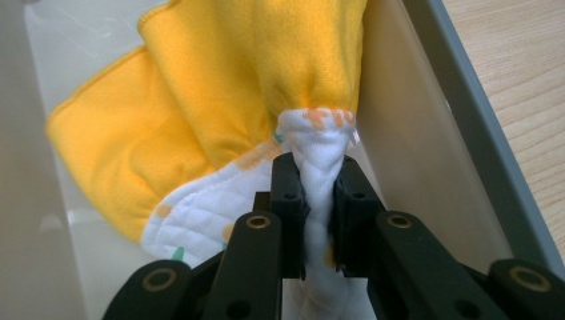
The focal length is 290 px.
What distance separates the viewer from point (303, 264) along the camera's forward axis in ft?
0.281

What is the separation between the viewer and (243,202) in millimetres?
114

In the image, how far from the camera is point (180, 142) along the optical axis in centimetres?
12.7

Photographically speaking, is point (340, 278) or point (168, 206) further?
point (168, 206)

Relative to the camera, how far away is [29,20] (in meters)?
0.176

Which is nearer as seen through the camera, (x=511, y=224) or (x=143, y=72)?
(x=511, y=224)

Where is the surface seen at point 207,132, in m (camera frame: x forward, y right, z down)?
(0.111, -0.029, -0.011)

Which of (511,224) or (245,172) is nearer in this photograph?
(511,224)

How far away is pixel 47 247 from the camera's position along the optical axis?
0.141 m

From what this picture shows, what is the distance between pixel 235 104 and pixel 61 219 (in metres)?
0.122

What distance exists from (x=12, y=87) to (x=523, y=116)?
0.299m

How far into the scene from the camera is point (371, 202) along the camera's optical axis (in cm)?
7.5

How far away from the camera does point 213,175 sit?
115 mm

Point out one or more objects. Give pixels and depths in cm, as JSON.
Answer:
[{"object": "cloth", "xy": [220, 100], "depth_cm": 11.2}]

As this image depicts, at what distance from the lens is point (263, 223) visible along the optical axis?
7.4 cm

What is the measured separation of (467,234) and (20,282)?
18.2 cm

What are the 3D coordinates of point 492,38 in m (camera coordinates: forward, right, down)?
(0.193, 0.141, -0.082)

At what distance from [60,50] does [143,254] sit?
0.440 feet
